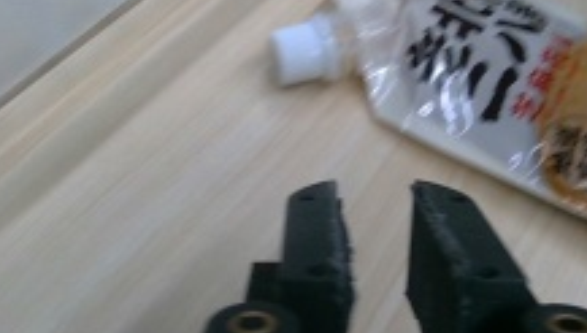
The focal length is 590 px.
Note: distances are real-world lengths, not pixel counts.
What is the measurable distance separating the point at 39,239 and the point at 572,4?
0.212 metres

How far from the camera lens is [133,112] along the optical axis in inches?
7.12

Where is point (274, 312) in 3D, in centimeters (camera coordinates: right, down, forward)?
(-0.2, 1.8, 7.4)

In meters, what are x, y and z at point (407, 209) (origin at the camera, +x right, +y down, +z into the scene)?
(0.034, 0.013, 0.175)

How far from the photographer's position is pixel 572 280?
0.169 meters

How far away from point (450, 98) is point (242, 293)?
0.088 metres

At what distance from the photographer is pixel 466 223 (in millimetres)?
91

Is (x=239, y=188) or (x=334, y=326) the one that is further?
(x=239, y=188)

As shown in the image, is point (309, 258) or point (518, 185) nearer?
point (309, 258)

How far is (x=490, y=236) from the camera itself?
8.6 centimetres

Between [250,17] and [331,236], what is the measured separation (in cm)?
13.4

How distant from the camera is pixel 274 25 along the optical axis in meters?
0.206

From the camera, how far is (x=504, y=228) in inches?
6.90

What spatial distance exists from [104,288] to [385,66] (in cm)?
10.7

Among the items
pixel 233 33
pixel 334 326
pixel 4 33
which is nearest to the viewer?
pixel 334 326

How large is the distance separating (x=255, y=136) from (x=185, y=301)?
0.055m

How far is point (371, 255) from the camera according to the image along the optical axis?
166 mm

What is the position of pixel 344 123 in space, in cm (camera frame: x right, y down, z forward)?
(1.7, -1.4, 18.8)

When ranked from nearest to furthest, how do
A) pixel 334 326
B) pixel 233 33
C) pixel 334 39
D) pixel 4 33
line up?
pixel 334 326 → pixel 4 33 → pixel 334 39 → pixel 233 33

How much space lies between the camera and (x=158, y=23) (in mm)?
200

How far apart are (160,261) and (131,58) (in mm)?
70

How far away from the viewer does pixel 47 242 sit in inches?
6.17

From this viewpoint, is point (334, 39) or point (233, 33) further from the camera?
point (233, 33)
